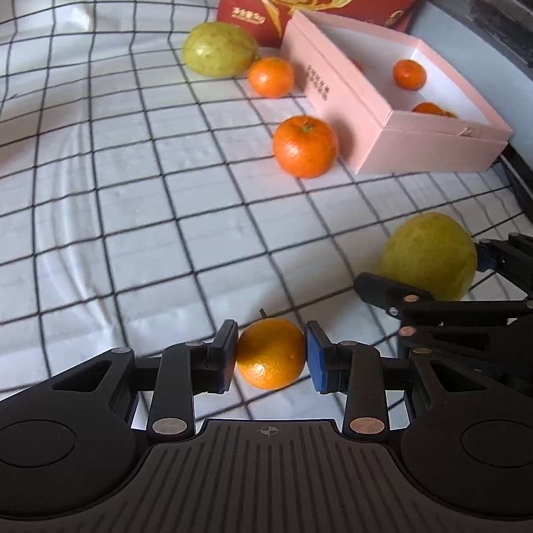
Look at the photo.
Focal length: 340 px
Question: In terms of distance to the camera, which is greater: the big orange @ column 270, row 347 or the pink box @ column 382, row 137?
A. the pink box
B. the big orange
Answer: A.

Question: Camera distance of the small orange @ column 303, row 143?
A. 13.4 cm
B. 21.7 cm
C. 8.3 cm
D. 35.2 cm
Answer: B.

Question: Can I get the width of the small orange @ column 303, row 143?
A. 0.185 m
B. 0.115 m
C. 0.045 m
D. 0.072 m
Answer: C.

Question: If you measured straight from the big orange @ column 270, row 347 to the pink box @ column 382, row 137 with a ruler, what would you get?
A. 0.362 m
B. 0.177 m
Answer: B.

